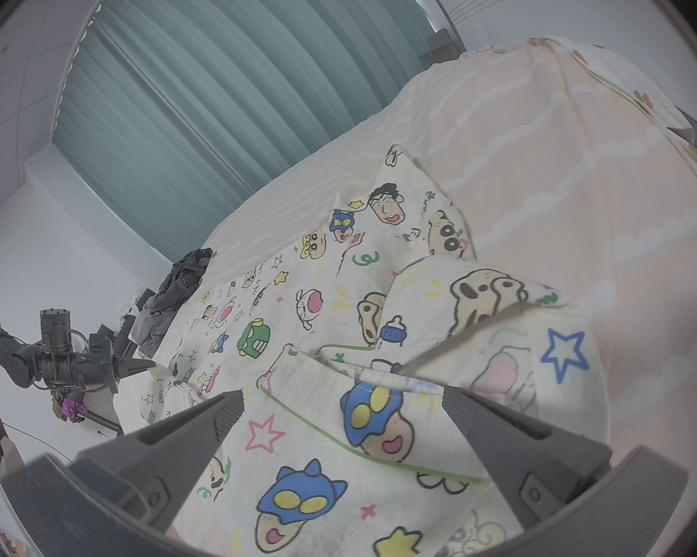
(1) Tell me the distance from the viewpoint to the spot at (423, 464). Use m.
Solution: Around 0.075 meters
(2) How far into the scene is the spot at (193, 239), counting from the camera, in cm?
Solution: Around 193.7 centimeters
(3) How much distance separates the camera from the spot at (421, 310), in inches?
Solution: Around 4.8 inches
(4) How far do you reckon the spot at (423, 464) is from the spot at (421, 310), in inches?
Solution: Around 3.2 inches
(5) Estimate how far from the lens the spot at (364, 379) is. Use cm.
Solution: Around 12.4 centimeters
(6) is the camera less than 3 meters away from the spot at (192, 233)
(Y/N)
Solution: Y
